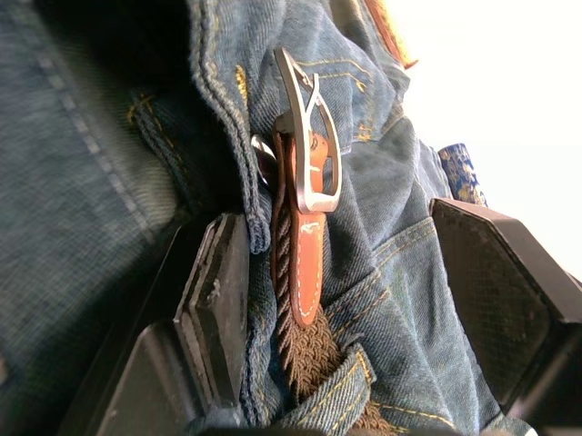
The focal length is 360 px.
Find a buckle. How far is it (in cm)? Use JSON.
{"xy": [294, 122], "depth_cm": 9.4}
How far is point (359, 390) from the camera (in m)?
0.102
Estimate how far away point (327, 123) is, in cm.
11.3
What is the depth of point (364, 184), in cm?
16.8
